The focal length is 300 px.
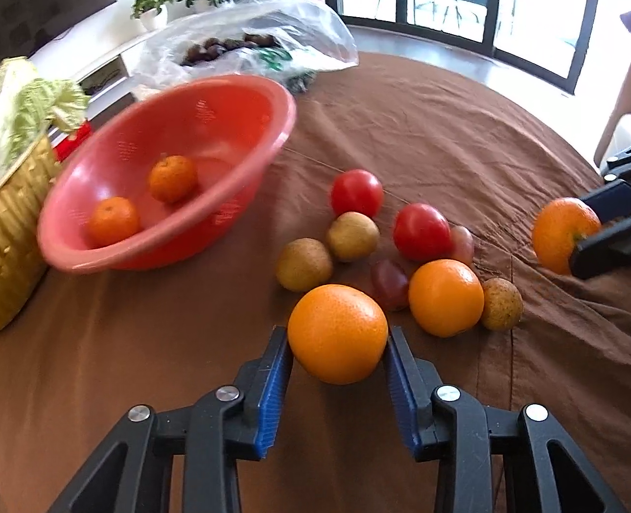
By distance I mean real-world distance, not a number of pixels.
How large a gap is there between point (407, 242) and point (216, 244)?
0.11 meters

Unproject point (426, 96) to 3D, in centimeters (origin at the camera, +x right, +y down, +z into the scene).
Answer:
(11.4, -16.9, 27.1)

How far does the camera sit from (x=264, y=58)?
0.23 meters

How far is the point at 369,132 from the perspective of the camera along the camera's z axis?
23.6 cm

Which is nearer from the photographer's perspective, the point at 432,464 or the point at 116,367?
the point at 432,464

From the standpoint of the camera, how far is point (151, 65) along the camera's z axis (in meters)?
0.25

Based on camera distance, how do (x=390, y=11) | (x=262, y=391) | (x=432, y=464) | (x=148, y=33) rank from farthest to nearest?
1. (x=390, y=11)
2. (x=148, y=33)
3. (x=432, y=464)
4. (x=262, y=391)

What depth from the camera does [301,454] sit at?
11.0cm

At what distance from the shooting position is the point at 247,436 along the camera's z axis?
0.213ft

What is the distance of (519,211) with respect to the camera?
172mm

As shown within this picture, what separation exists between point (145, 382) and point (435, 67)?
45.0 cm

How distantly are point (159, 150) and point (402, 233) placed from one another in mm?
221

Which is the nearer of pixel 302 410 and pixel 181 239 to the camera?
pixel 302 410

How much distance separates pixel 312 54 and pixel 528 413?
0.33 meters

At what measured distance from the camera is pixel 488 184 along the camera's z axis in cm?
18.8

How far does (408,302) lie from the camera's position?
0.13 m

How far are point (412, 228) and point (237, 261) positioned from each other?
100 millimetres

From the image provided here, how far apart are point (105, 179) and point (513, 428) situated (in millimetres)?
294

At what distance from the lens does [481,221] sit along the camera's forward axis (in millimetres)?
170

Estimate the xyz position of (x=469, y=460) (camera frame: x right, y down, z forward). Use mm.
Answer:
(33, 45, 49)

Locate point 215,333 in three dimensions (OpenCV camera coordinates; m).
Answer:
(-0.053, 0.040, 0.148)

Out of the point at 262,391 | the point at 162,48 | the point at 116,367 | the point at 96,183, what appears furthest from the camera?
the point at 162,48
